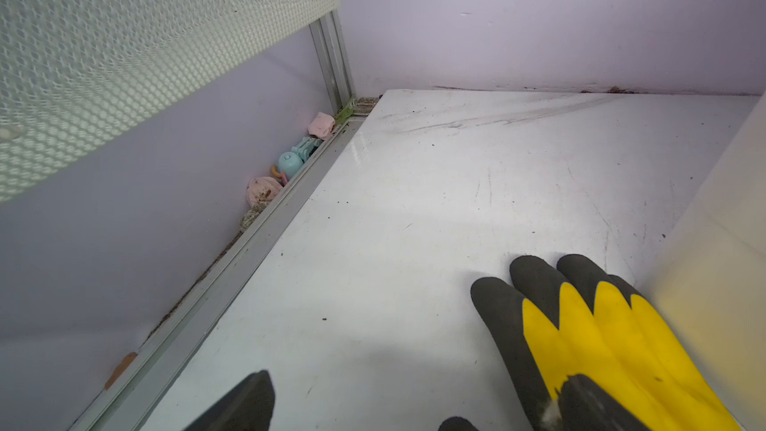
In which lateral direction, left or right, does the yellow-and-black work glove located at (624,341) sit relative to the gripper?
From what I can see, right.
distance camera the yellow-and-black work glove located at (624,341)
About 15.1cm from the camera.
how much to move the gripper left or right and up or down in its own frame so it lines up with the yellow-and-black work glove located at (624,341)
The gripper should go 10.3cm right and 3.1cm down.
